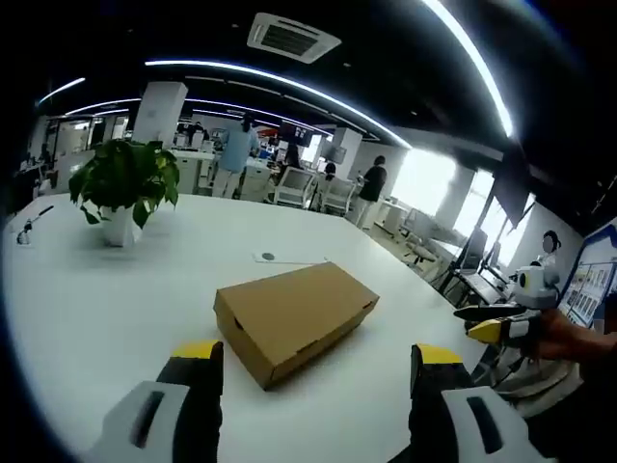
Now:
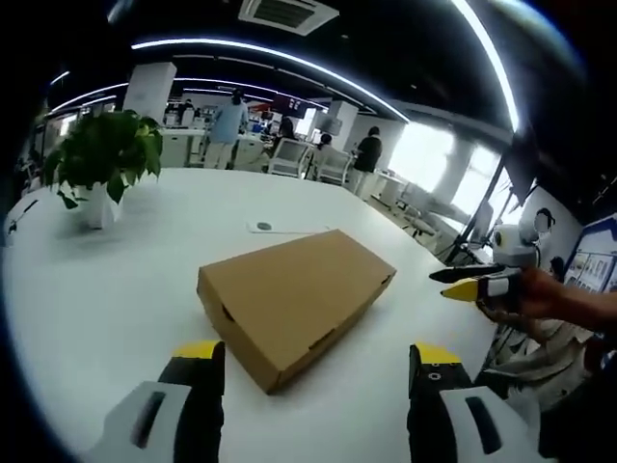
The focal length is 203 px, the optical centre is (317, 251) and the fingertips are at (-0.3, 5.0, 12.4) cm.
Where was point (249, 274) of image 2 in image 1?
[256, 297]
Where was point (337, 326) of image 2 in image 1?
[321, 338]
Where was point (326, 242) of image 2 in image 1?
[320, 273]
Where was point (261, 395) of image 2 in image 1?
[258, 391]
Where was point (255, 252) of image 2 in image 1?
[264, 279]
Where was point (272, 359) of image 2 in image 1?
[270, 356]
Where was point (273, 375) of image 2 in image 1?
[268, 371]
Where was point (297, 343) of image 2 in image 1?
[289, 347]
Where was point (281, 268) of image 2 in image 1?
[281, 293]
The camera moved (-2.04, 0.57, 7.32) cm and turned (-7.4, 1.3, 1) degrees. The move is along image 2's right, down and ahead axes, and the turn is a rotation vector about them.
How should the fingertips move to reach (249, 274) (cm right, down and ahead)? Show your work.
Same point in image 1: (256, 297)
Lens distortion: small
With the camera's turn undone = (256, 297) rotated by (7.4, -1.3, -1) degrees = (253, 271)
Shift in x = 253 - 249 = 4 px, too small to triangulate
Depth by eye: about 23.4 cm
Right of the camera: about -8.2 cm
Down from the camera: about 2.8 cm
Offset = (right, down, depth) - fingertips = (-8.2, 2.8, 23.4) - (-0.3, 5.0, 12.4) = (-7.9, -2.2, 11.0) cm
Between the fingers? no
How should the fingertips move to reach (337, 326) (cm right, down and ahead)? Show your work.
Same point in image 1: (321, 338)
Lens distortion: small
With the camera's turn undone = (321, 338) rotated by (7.4, -1.3, -1) degrees = (318, 308)
Shift in x = 318 - 337 = -19 px
Pixels from centre = 318 - 317 = 1 px
Depth = (focal length * move right - pixels from centre * move ahead) / shift = (203 * (-2.04) - 1 * 7.32) / (-19) = (-414.12 - 7.32) / (-19) = -421.44 / (-19) = 22.2 cm
Right of the camera: about 2.3 cm
Down from the camera: about 8.7 cm
Offset = (right, down, depth) - fingertips = (2.3, 8.7, 22.2) - (-0.3, 5.0, 12.4) = (2.6, 3.7, 9.8) cm
Between the fingers? no
